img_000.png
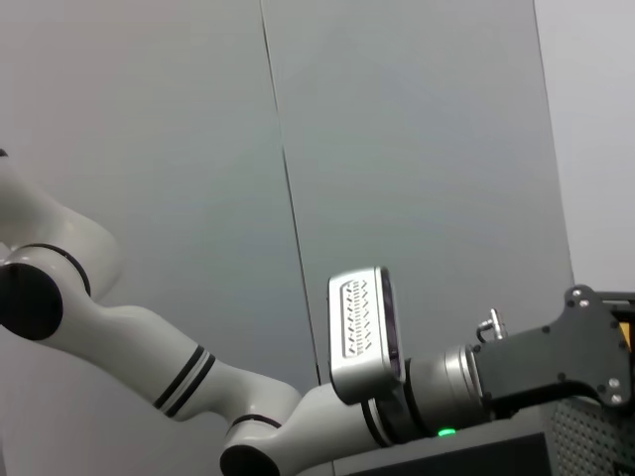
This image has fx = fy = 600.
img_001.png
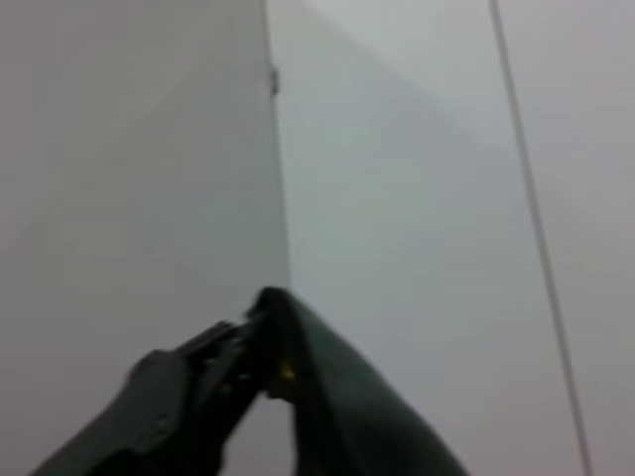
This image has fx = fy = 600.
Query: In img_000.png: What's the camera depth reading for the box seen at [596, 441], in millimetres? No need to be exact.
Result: 472 mm
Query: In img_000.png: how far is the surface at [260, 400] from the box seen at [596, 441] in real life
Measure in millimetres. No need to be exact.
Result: 274 mm
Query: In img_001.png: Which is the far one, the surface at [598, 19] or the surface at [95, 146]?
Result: The surface at [95, 146]
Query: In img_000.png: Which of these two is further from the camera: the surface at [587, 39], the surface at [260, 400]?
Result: The surface at [587, 39]
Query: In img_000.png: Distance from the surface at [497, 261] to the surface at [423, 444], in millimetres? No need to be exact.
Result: 279 mm
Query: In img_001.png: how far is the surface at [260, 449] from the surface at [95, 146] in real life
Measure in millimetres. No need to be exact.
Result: 440 mm
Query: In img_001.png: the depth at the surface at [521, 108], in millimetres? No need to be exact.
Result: 601 mm
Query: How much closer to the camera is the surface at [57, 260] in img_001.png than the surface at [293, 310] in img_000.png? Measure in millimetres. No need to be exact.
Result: 125 mm
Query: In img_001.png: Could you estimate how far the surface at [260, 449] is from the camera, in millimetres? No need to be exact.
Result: 776 mm
